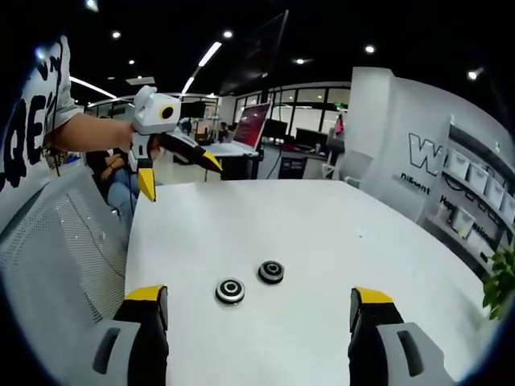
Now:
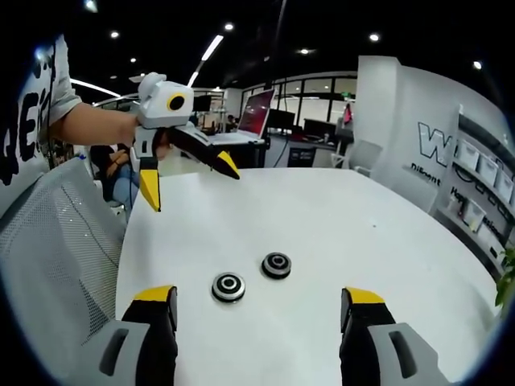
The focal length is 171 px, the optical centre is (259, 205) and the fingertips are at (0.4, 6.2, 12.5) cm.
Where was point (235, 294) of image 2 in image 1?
[236, 297]
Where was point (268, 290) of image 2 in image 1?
[264, 295]
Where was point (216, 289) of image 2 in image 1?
[220, 292]
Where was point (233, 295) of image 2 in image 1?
[235, 298]
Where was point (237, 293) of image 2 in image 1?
[238, 296]
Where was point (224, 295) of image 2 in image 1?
[227, 298]
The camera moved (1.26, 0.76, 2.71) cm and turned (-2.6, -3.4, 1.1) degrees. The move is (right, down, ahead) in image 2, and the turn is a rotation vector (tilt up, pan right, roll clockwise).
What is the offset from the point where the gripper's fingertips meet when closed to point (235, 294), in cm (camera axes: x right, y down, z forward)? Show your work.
Same point in image 1: (236, 297)
Lens distortion: noticeable, but triangulation still works here
Without the rotation = (236, 297) rotated by (2.6, 3.4, -1.1) degrees = (248, 287)
Shift in x = 248 − 235 = 13 px
Pixels from centre = 248 − 259 = -11 px
Depth = (focal length × move right − pixels from centre × move ahead) ÷ shift = (171 × 1.26 − (-11) × 2.71) ÷ 13 = (215.46 − (-29.81)) ÷ 13 = 245.27 ÷ 13 = 18.9 cm
Right of the camera ≈ -2.9 cm
Down from the camera ≈ 11.1 cm
Offset = (right, down, depth) − fingertips = (-2.9, 11.1, 18.9) − (0.4, 6.2, 12.5) = (-3.3, 4.9, 6.4) cm
Between the fingers? no
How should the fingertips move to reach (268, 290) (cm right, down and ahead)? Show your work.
Same point in image 1: (264, 295)
Lens distortion: small
Without the rotation = (264, 295) rotated by (2.6, 3.4, -1.1) degrees = (276, 285)
Shift in x = 276 − 268 = 8 px, too small to triangulate
Depth by eye ≈ 21.6 cm
Right of the camera ≈ 1.3 cm
Down from the camera ≈ 11.8 cm
Offset = (right, down, depth) − fingertips = (1.3, 11.8, 21.6) − (0.4, 6.2, 12.5) = (0.9, 5.6, 9.1) cm
Between the fingers? no
